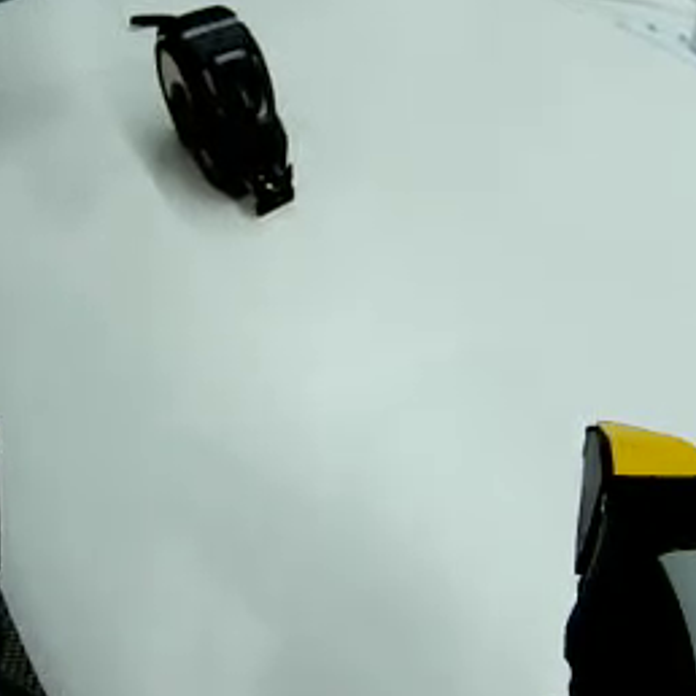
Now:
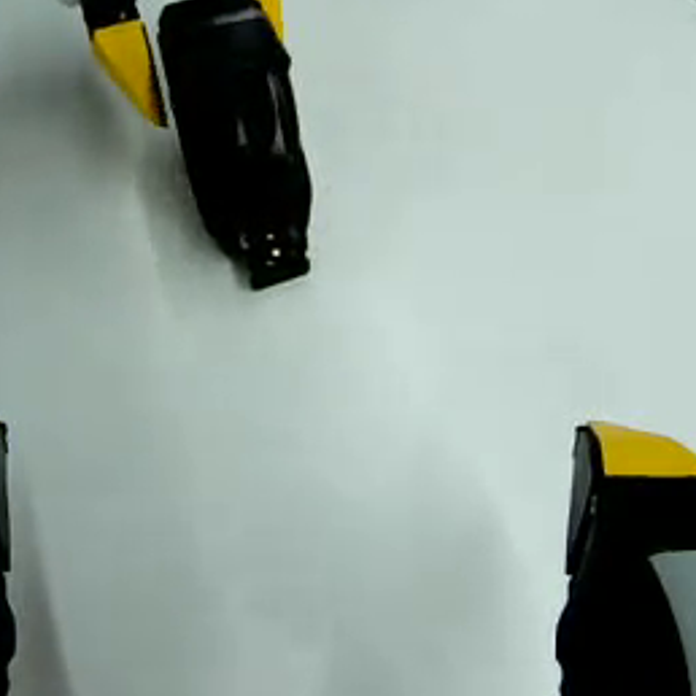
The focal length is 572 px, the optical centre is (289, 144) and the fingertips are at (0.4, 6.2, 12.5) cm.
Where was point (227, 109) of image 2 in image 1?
[237, 81]
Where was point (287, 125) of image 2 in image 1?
[268, 96]
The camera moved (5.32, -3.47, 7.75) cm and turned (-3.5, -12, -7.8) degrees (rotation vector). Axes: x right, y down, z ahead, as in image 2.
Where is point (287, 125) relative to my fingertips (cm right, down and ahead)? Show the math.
Match in image 1: (268, 96)
Lens distortion: small
With the camera's turn undone = (268, 96) rotated by (3.5, 12, 7.8) degrees = (398, 65)
Parallax in x = 398 - 287 = 111 px
Pixels from centre = 398 - 289 = 109 px
Depth = (focal length * move right - pixels from centre * move ahead) / parallax = (572 * 5.32 - 109 * 7.75) / 111 = (3043.04 - 844.75) / 111 = 2198.29 / 111 = 19.8 cm
Right of the camera = (x - centre x) * depth / focal length = (287 - 289) * 19.8 / 572 = -0.1 cm
Down from the camera = (y - centre y) * depth / focal length = (125 - 144) * 19.8 / 572 = -0.7 cm
From the fingertips = (right, down, depth) - fingertips = (-0.1, -0.7, 19.8) - (0.4, 6.2, 12.5) = (-0.5, -6.9, 7.3) cm
Is that point where the fingertips would close? no
